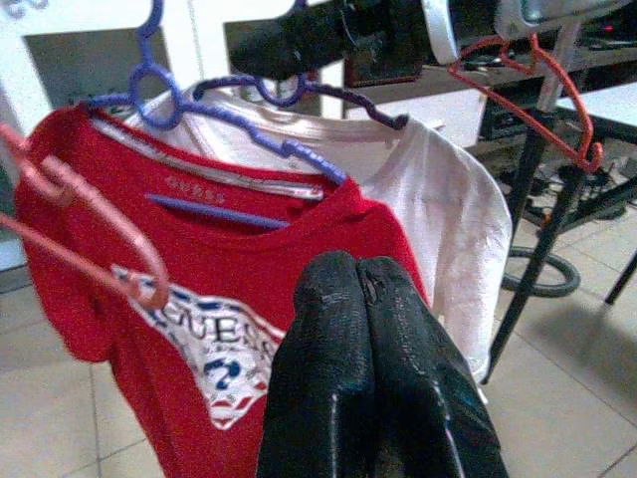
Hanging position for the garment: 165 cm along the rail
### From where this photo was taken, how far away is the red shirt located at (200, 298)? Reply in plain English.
Looks like 14 inches.

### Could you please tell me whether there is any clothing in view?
Yes, there is clothing in view.

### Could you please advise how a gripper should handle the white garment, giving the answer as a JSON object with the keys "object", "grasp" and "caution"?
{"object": "white garment", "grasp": "Pinch a fold of the fabric gently, or hold the hanger that supports it", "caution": "Move slowly so the fabric does not snag or slip off"}

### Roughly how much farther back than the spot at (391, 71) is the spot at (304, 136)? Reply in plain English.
Roughly 3 inches farther from the camera.

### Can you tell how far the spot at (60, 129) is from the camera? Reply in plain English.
I'd say 12 inches.

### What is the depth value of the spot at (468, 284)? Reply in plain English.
It's about 13 inches away.

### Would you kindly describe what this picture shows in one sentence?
A red GUESS T-shirt and a white garment hang on hangers above a tiled floor, with black gripper fingers in front of them and shelves in the background.

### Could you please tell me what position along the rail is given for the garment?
165 cm

